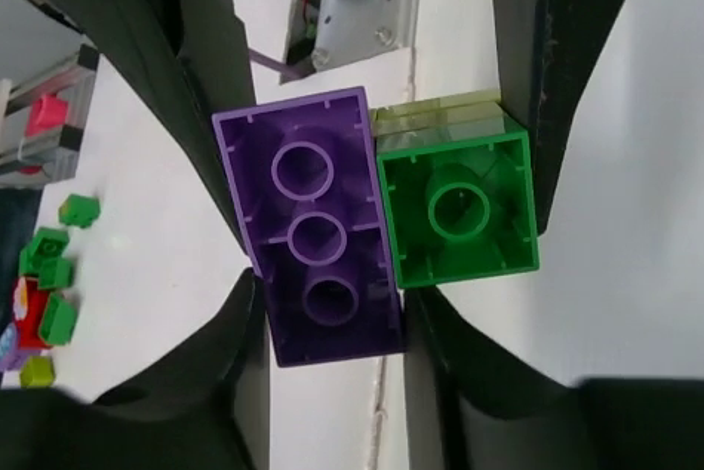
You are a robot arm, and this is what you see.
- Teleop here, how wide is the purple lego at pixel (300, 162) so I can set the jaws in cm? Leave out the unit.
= 3.2
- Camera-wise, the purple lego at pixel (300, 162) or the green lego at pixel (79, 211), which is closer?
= purple lego
